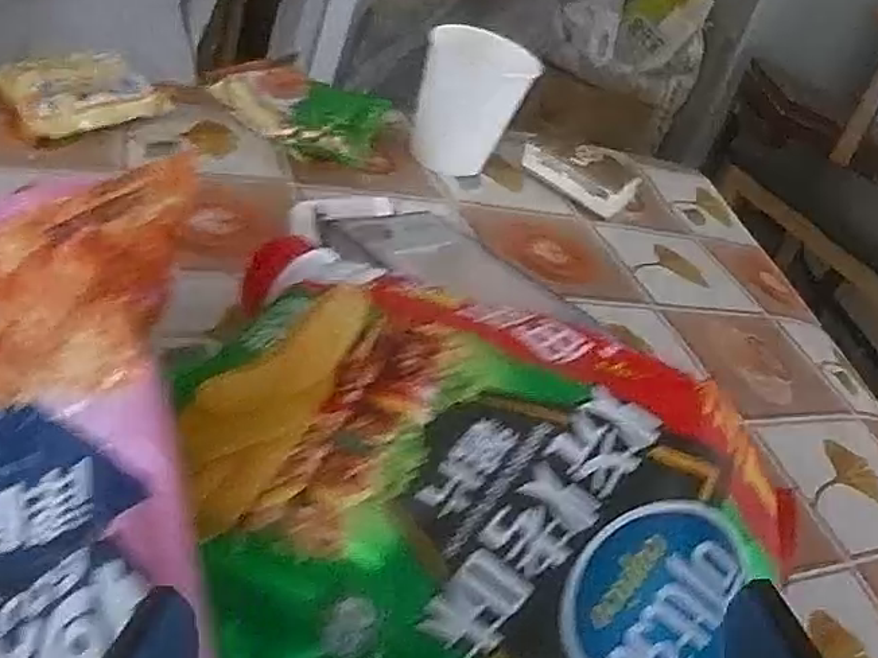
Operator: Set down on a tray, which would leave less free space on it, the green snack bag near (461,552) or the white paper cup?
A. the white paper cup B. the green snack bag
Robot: B
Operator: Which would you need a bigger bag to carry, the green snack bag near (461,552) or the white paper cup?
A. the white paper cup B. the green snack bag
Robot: B
